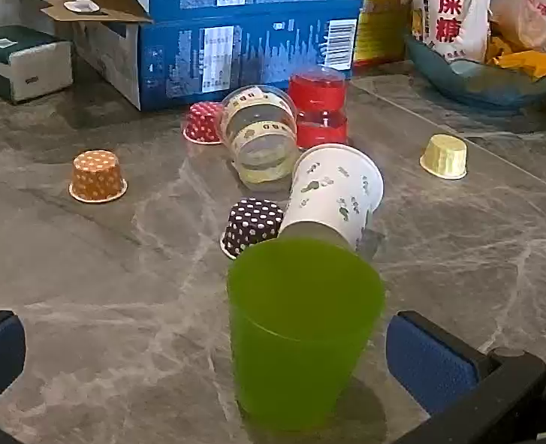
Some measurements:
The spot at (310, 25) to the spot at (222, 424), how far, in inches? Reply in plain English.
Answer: The spot at (310, 25) and the spot at (222, 424) are 21.2 inches apart.
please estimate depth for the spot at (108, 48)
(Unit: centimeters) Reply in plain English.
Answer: The spot at (108, 48) appears at a camera distance of 64.5 centimeters.
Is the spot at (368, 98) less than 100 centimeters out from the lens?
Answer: yes
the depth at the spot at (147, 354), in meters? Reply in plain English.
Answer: The spot at (147, 354) lies at roughly 0.328 meters from the camera.
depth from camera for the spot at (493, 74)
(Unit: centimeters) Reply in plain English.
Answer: The z-distance from the camera to the spot at (493, 74) is 65.5 centimeters.
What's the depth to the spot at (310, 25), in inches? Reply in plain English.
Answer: In this image, the depth of the spot at (310, 25) is roughly 27.0 inches.
